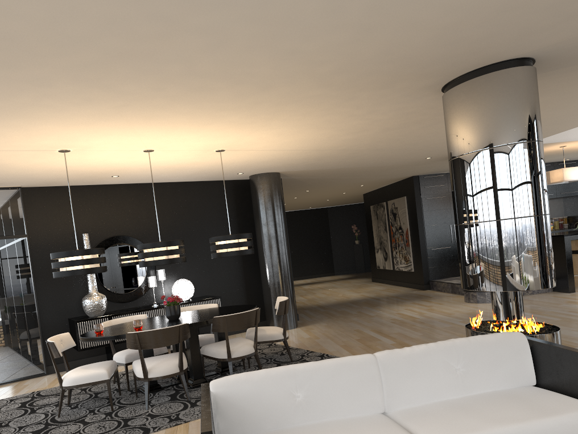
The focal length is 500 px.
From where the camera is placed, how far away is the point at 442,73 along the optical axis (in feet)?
14.0

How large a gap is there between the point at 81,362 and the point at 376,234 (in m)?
9.41

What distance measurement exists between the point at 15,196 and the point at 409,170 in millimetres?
7406

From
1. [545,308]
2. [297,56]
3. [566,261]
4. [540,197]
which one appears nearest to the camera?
[297,56]

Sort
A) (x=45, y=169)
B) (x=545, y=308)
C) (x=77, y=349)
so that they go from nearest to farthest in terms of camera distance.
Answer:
(x=45, y=169), (x=77, y=349), (x=545, y=308)

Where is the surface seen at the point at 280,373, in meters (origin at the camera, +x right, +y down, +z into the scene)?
(-0.05, 0.87, 2.74)

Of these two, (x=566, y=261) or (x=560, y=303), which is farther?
(x=566, y=261)

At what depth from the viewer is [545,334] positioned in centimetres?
398

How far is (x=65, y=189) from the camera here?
7.59m

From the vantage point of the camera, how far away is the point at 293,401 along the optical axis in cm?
270

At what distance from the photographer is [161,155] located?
624cm

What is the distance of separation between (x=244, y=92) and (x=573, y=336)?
478 cm

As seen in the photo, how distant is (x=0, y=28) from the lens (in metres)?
2.63

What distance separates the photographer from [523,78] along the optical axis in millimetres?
4092

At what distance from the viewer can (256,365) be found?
20.3 feet

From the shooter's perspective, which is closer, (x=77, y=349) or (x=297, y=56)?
(x=297, y=56)

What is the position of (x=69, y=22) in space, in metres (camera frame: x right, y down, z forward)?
(-1.12, -0.98, 2.66)

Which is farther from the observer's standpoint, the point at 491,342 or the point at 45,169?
the point at 45,169

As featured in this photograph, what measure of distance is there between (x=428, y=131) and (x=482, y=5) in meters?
3.76

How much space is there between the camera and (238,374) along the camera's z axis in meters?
2.76

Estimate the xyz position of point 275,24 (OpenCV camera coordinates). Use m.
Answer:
(-0.08, -1.08, 2.97)

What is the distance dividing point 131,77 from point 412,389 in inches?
107

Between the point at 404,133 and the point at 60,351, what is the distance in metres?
4.81
